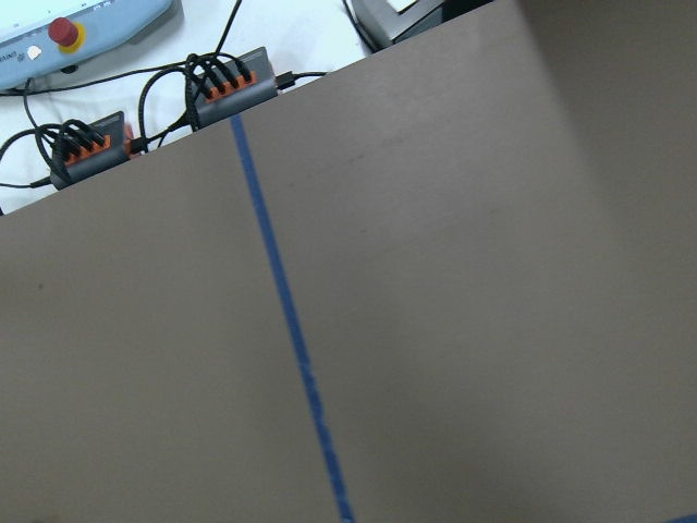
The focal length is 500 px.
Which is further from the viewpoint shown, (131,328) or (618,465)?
(131,328)

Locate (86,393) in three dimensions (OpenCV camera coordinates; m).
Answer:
(-0.226, 0.115, 0.431)

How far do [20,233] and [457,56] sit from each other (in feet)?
1.383

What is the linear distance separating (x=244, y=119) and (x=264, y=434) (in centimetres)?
27.1

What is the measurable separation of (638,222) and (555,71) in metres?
0.141

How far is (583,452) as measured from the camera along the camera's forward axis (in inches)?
15.01

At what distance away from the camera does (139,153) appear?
50.7cm

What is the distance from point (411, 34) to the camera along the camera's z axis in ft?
1.556

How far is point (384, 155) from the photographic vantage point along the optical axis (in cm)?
42.6

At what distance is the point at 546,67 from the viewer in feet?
1.373

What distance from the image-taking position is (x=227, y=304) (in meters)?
0.428

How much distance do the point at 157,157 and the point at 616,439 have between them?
44.5 centimetres

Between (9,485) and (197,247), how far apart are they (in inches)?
10.19

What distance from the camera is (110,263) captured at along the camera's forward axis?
0.445m

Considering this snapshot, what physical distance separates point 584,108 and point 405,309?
22.0cm

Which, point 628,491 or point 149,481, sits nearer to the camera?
point 628,491

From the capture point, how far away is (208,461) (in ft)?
1.351

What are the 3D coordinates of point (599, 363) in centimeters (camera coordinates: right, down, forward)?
(19.3, 8.0, 38.8)

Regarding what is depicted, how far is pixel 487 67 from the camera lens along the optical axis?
42.4 cm

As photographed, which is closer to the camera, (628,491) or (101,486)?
(628,491)

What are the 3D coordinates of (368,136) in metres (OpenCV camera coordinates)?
(0.016, -0.105, 0.430)
